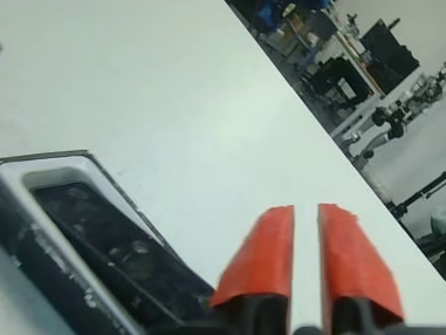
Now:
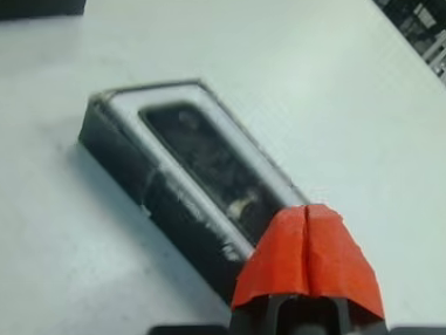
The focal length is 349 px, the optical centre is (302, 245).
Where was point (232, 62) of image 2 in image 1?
[130, 130]
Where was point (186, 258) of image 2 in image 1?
[52, 303]
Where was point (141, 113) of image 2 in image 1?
[24, 180]
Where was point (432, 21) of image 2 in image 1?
[353, 94]
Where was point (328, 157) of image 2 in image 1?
[215, 216]
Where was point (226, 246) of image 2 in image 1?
[87, 295]
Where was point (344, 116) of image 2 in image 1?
[238, 180]
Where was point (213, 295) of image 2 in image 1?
out of view
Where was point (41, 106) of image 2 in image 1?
out of view
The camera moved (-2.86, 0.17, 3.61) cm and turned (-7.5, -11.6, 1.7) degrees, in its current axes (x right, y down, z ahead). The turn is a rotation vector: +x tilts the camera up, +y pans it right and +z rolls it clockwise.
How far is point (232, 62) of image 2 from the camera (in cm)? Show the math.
In image 1: (130, 130)
Lens distortion: small
Corrected for the turn = (130, 130) rotated by (7.5, 11.6, -1.7) degrees = (201, 92)
Shift in x = 201 − 232 = -31 px
Pixels from centre = 201 − 302 = -101 px
Depth = (focal length × move right − pixels from centre × move ahead) ÷ shift = (349 × (-2.86) − (-101) × 3.61) ÷ (-31) = (-998.14 − (-364.61)) ÷ (-31) = -633.53 ÷ (-31) = 20.4 cm
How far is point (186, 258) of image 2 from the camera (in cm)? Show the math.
In image 1: (52, 303)
Lens distortion: small
Corrected for the turn = (52, 303) rotated by (7.5, 11.6, -1.7) degrees = (150, 258)
Shift in x = 150 − 186 = -36 px
Pixels from centre = 150 − 302 = -152 px
Depth = (focal length × move right − pixels from centre × move ahead) ÷ shift = (349 × (-2.86) − (-152) × 3.61) ÷ (-36) = (-998.14 − (-548.72)) ÷ (-36) = -449.42 ÷ (-36) = 12.5 cm
